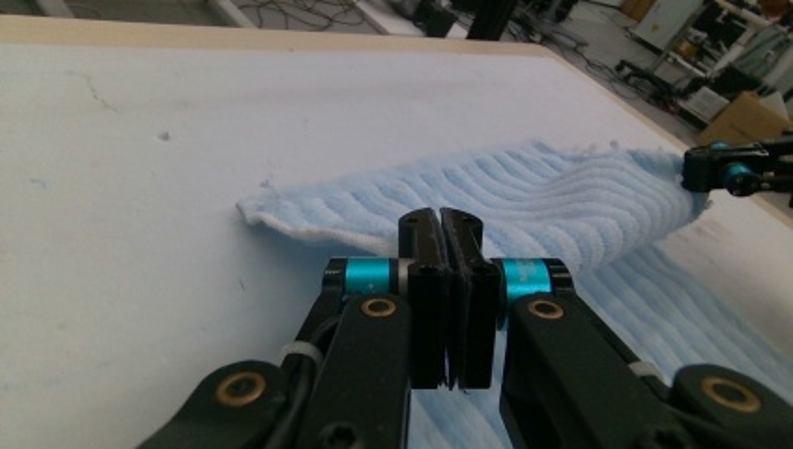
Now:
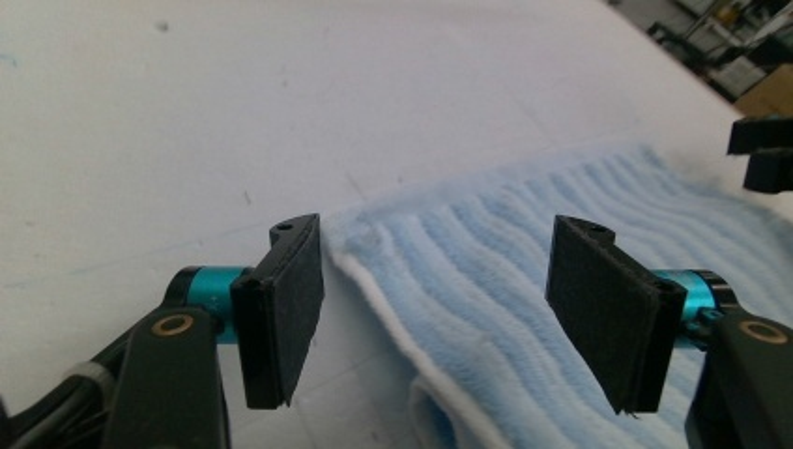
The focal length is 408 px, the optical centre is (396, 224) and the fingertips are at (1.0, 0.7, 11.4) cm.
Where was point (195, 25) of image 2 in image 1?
[192, 130]
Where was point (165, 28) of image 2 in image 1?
[166, 138]
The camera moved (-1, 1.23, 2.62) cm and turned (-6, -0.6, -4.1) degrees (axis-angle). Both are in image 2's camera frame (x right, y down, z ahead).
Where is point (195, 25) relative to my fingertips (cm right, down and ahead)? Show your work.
Same point in image 1: (192, 130)
Lens distortion: small
Corrected for the turn = (192, 130) rotated by (6, 0.6, 4.1) degrees = (200, 70)
Parallax in y = 70 − 25 = 45 px
Pixels from centre = 70 − 224 = -154 px
Depth = (focal length × move down − pixels from centre × move ahead) / parallax = (408 × 1.23 − (-154) × 2.62) / 45 = (501.84 − (-403.48)) / 45 = 905.32 / 45 = 20.1 cm
Right of the camera ≈ -10.0 cm
Down from the camera ≈ -10.0 cm
From the fingertips = (right, down, depth) − fingertips = (-10.0, -10.0, 20.1) − (1.0, 0.7, 11.4) = (-11.0, -10.7, 8.7) cm
Between the fingers? no
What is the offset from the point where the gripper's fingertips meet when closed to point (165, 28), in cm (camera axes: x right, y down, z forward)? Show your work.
Same point in image 1: (166, 138)
Lens distortion: small
Corrected for the turn = (166, 138) rotated by (6, 0.6, 4.1) degrees = (173, 76)
Parallax in y = 76 − 28 = 48 px
Pixels from centre = 76 − 224 = -148 px
Depth = (focal length × move down − pixels from centre × move ahead) / parallax = (408 × 1.23 − (-148) × 2.62) / 48 = (501.84 − (-387.76)) / 48 = 889.6 / 48 = 18.5 cm
Right of the camera ≈ -10.6 cm
Down from the camera ≈ -9.0 cm
From the fingertips = (right, down, depth) − fingertips = (-10.6, -9.0, 18.5) − (1.0, 0.7, 11.4) = (-11.6, -9.7, 7.1) cm
Between the fingers? no
